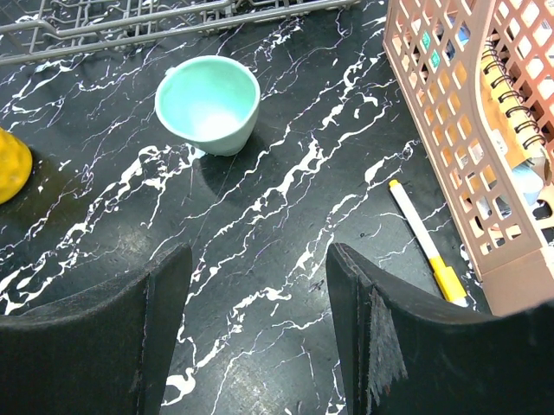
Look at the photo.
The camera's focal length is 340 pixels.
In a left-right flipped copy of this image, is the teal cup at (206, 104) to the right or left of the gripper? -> right
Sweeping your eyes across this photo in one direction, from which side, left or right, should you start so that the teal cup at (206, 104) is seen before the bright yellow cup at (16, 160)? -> right
